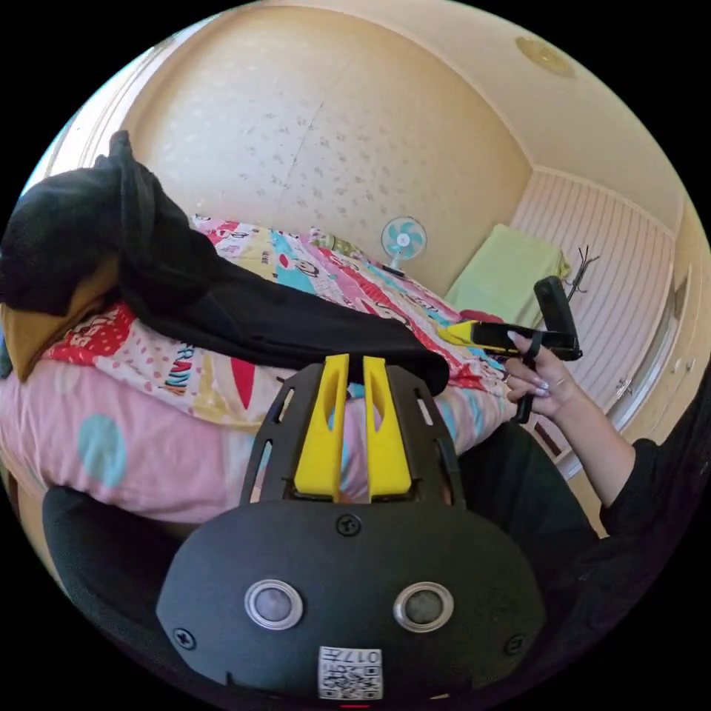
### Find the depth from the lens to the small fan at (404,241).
1.59 m

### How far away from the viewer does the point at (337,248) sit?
1.50 m

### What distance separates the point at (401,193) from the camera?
1.54 m

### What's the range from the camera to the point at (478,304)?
2.14 m

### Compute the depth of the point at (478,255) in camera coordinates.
2.11 m

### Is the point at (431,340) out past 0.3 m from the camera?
Yes

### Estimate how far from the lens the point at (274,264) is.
0.61 m

